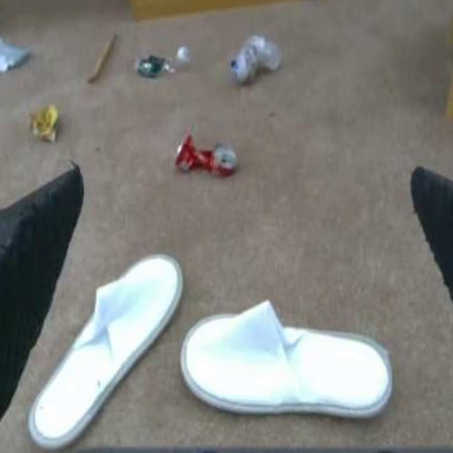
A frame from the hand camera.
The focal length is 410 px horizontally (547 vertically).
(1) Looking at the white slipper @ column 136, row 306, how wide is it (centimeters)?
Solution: 9.0 centimeters
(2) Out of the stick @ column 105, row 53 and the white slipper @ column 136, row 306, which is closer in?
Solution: the white slipper
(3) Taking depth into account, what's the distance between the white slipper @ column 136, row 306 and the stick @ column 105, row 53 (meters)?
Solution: 0.805 meters
